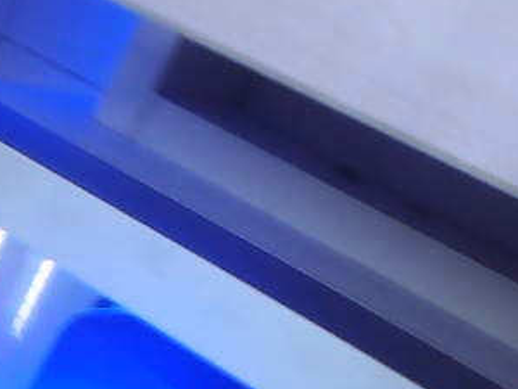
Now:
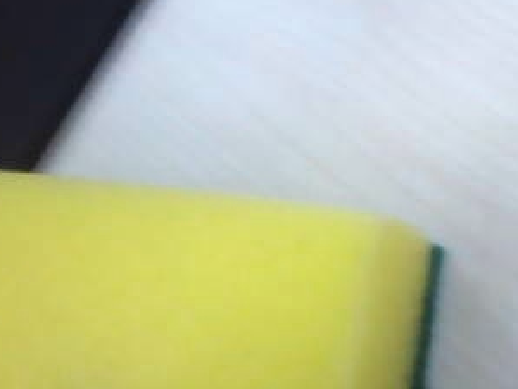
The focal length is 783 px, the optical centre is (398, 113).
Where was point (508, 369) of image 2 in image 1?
out of view
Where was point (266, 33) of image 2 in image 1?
out of view
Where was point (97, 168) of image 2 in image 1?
out of view
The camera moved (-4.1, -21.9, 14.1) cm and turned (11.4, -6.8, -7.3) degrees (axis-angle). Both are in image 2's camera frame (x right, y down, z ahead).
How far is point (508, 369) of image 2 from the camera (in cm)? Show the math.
Same point in image 1: out of view, so can't triangulate
Depth ≈ 10.6 cm
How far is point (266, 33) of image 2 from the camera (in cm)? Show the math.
Same point in image 1: out of view, so can't triangulate
Depth ≈ 14.0 cm
